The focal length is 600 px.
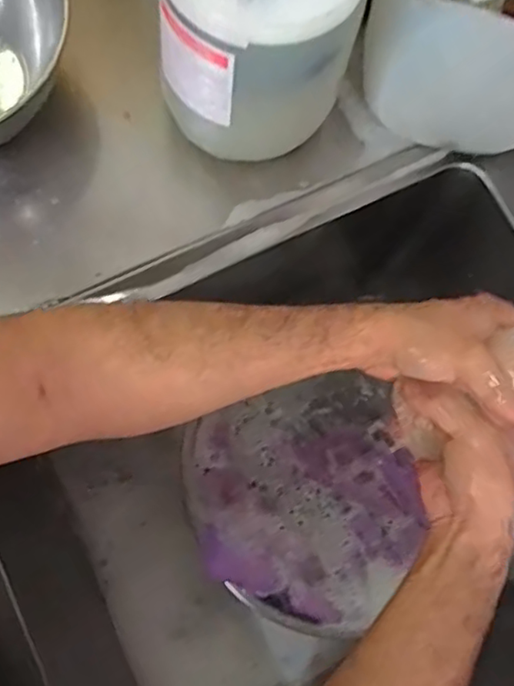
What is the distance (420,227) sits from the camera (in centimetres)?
62.8

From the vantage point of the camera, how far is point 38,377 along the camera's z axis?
1.001 feet

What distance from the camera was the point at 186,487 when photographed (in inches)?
25.83

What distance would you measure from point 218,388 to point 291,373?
53 mm

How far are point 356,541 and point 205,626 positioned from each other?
0.220 metres

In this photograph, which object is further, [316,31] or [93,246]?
[93,246]

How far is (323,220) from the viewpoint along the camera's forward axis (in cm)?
54.6

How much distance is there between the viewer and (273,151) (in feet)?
1.739

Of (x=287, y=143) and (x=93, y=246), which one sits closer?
(x=287, y=143)

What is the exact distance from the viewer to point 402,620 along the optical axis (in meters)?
0.357

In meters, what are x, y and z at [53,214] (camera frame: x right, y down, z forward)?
(-0.202, -0.126, 0.587)

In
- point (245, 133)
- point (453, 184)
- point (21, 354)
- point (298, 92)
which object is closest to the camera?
point (21, 354)

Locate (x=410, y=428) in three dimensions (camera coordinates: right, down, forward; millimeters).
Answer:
(103, 60, 417)

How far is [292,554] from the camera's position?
63.7cm

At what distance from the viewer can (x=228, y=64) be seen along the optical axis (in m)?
0.410

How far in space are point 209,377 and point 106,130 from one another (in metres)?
0.328

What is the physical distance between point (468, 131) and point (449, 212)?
9.3cm

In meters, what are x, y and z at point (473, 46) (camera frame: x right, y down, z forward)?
(0.155, -0.213, 0.471)

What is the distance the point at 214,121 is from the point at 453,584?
0.362 meters

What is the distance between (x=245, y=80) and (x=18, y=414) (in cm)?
27.7

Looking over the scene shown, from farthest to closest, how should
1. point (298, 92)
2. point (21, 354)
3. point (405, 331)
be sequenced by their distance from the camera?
point (298, 92) > point (405, 331) > point (21, 354)

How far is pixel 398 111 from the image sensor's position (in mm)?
548

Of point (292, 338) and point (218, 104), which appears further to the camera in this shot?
point (218, 104)
